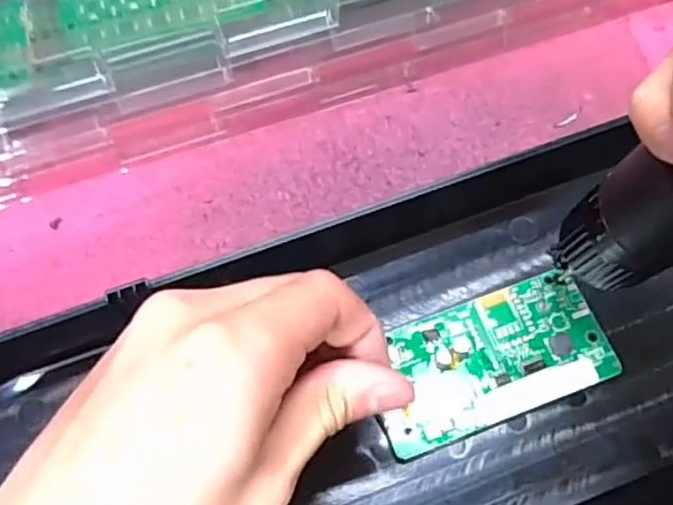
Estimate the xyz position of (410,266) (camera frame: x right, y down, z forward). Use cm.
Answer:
(3.2, 0.6, 28.6)

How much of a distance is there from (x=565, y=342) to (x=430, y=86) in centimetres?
14.3

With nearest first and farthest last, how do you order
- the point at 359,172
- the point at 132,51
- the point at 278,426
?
the point at 278,426
the point at 132,51
the point at 359,172

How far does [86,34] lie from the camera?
1.000ft

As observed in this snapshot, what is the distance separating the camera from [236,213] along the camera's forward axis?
30.4 centimetres

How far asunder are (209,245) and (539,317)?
146 millimetres

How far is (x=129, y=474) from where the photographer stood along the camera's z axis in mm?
156

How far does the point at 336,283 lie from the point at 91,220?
159 millimetres

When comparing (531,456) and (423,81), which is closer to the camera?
(531,456)

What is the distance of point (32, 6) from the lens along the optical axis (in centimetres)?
30.4

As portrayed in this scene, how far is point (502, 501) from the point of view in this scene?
0.25 metres

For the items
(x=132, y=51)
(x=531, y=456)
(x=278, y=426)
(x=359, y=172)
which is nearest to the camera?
(x=278, y=426)

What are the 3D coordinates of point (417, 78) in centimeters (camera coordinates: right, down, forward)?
(4.1, -8.8, 33.2)

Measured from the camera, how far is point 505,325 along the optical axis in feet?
0.88

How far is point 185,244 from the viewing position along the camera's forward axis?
29.8 cm

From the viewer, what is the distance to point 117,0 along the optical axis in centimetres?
30.9

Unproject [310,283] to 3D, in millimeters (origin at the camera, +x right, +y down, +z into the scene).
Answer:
(-7, 9, 187)

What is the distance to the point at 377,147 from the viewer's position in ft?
1.04

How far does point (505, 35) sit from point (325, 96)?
0.315 ft

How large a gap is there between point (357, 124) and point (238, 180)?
0.06 m

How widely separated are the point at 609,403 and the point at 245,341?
6.61 inches

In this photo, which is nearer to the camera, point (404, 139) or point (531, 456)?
point (531, 456)

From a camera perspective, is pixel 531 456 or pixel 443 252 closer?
pixel 531 456
